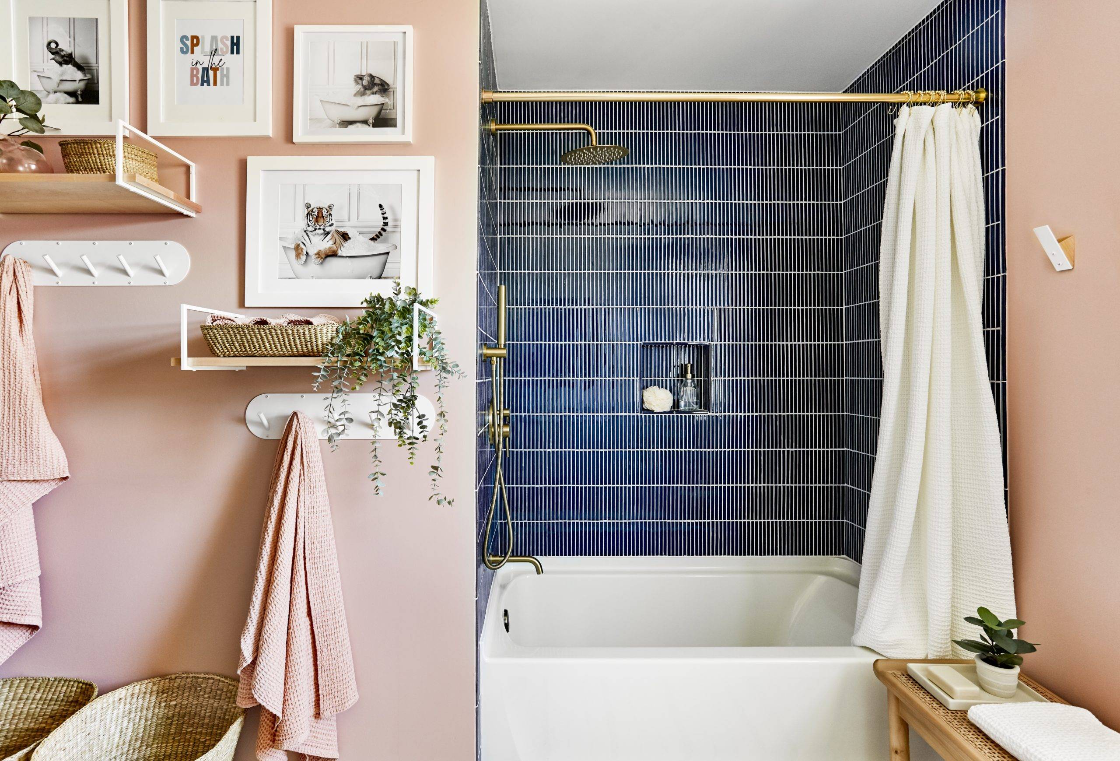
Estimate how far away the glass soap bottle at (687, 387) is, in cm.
246.5
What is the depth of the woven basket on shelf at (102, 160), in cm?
133.4
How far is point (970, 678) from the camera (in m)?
1.44
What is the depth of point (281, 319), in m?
1.37
